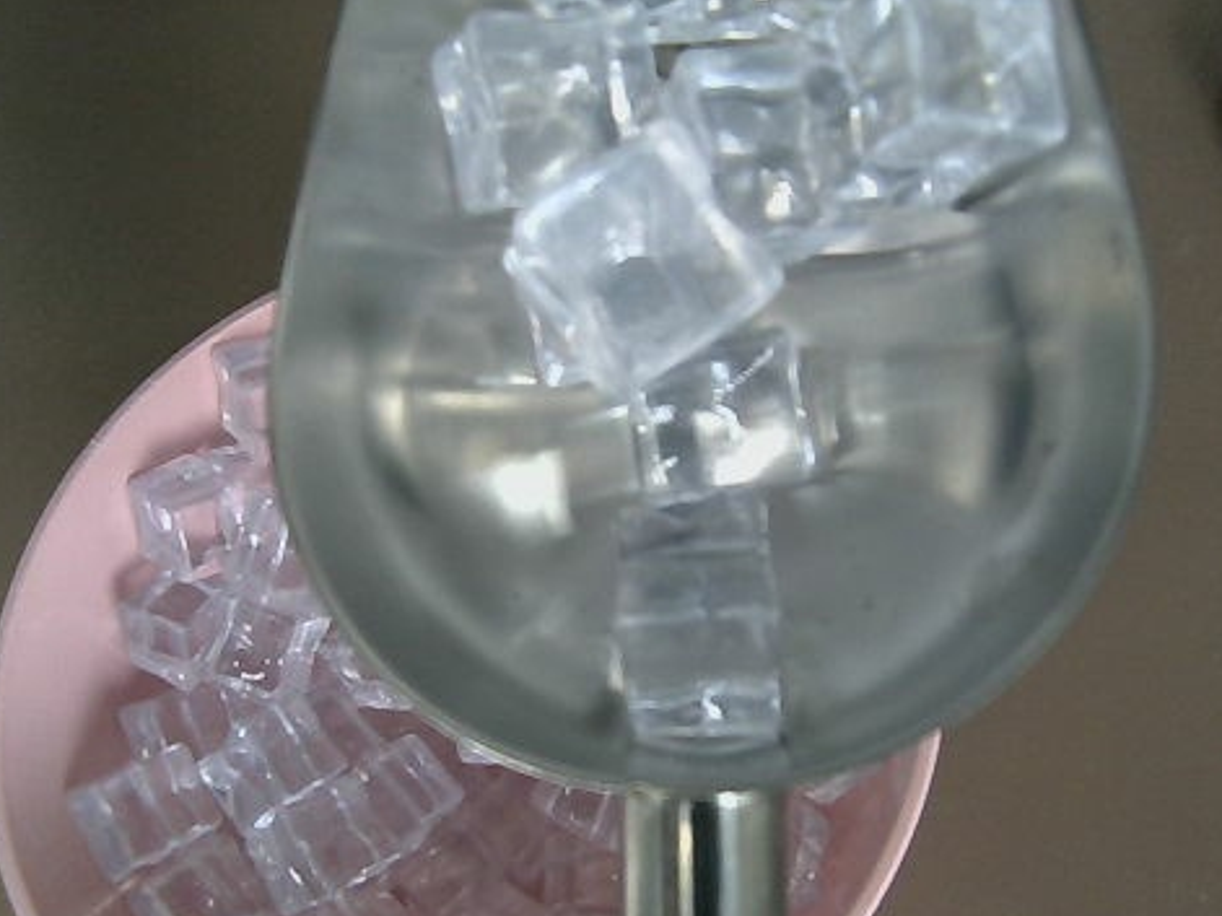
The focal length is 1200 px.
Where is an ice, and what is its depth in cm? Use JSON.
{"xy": [538, 92], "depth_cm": 14.3}
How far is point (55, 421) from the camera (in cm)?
39.5
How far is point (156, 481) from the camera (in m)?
0.281
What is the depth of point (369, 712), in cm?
28.9
